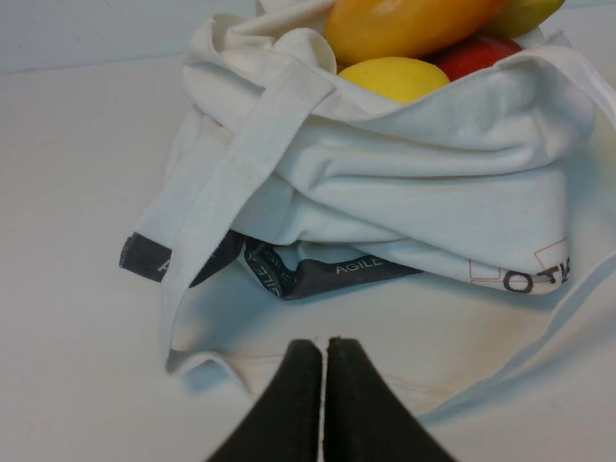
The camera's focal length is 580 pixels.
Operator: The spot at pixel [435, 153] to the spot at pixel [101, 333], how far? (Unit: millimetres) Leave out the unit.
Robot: 195
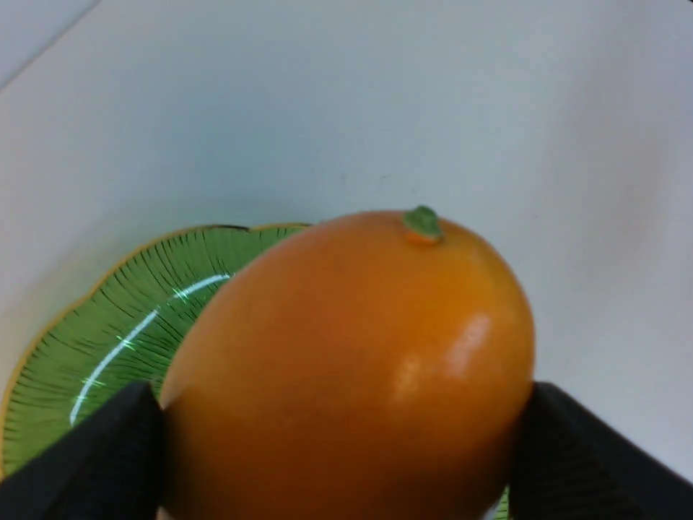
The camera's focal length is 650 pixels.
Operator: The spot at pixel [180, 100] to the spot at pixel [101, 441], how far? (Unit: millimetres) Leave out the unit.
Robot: 391
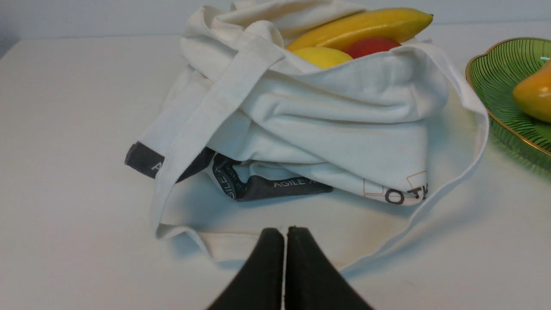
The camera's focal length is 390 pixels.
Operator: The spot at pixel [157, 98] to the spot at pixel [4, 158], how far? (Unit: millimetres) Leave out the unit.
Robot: 154
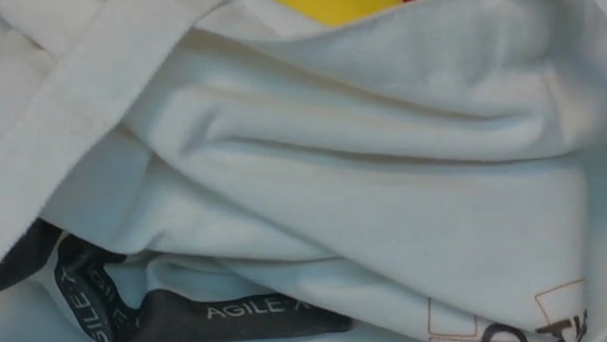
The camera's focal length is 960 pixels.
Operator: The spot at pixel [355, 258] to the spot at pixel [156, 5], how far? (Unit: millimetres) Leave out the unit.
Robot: 90
